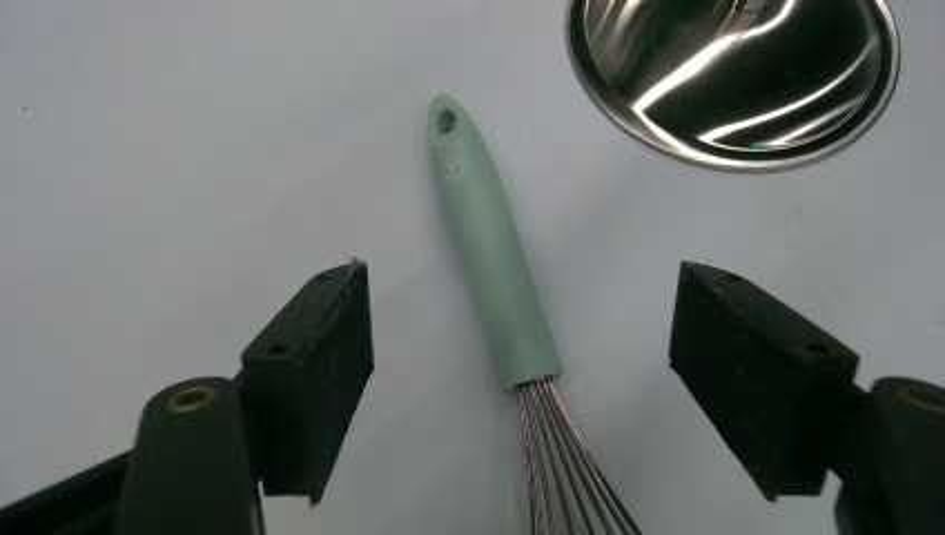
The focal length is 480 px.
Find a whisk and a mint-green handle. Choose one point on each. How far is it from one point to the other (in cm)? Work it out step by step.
Whisk: at (571, 495), depth ≈ 15.7 cm
Mint-green handle: at (471, 188), depth ≈ 17.8 cm
Offset in the image plane ≈ 10.9 cm
Depth offset = 17.8 − 15.7 = 2.1 cm
Total distance = √(offset in the image plane² + depth offset²) = √(10.9² + 2.1²) = 11.1 cm
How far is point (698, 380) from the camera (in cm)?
9.3
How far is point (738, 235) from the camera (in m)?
0.19
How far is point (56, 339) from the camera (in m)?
0.19
